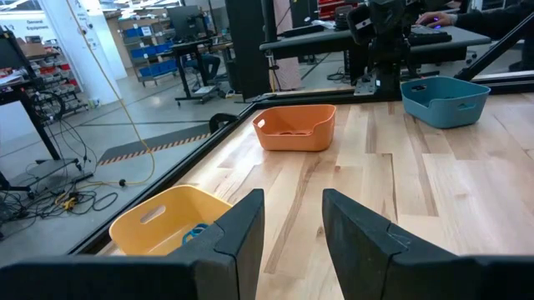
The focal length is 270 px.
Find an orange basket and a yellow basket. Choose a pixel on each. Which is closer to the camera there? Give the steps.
Orange basket: pixel (299, 119), depth: about 57.8 cm
Yellow basket: pixel (148, 230), depth: about 33.0 cm
Depths: 33.0 < 57.8
Closer: yellow basket
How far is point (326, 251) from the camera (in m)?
0.288
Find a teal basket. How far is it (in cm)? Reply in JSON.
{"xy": [442, 107], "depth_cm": 47.0}
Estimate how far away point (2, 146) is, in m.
3.939
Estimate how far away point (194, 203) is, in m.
0.344
